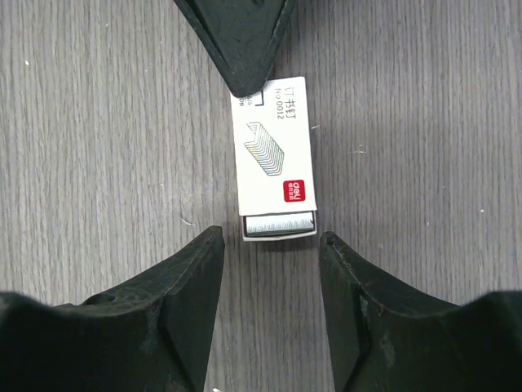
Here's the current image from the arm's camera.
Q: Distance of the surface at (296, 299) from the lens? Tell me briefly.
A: The surface at (296, 299) has a depth from the camera of 15.9 centimetres.
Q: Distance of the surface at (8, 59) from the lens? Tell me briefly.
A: The surface at (8, 59) has a depth from the camera of 16.0 centimetres.
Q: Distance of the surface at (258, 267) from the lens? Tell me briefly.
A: The surface at (258, 267) has a depth from the camera of 15.9 centimetres.
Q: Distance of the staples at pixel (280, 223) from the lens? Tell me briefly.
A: The staples at pixel (280, 223) has a depth from the camera of 14.3 centimetres.
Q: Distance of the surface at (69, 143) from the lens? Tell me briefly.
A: The surface at (69, 143) has a depth from the camera of 16.1 centimetres.
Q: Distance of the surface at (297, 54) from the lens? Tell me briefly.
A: The surface at (297, 54) has a depth from the camera of 15.7 centimetres.
